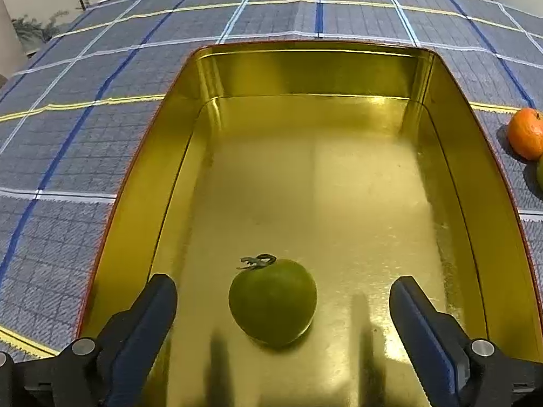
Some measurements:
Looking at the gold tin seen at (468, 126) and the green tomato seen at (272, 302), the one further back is the gold tin.
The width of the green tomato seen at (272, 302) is 3.7 cm.
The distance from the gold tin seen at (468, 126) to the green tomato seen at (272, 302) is 13.8 cm.
